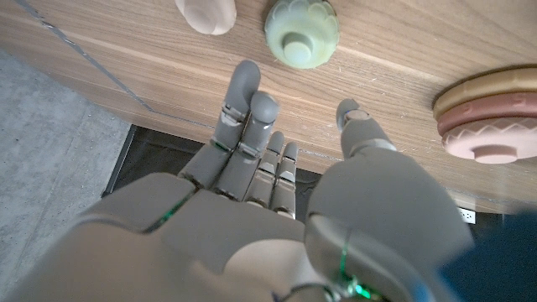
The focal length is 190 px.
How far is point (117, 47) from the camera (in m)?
0.268
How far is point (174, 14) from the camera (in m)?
0.189
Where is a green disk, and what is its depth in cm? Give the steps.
Location: (303, 31)
Endpoints: (265, 34), (339, 34)
Size in pixels = 339 − 265 = 74 px
Actual size ≈ 6.1 cm
Depth = focal length × actual size / size in pixels = 190 × 6.1 / 74 = 15.7 cm
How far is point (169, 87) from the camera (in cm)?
35.0
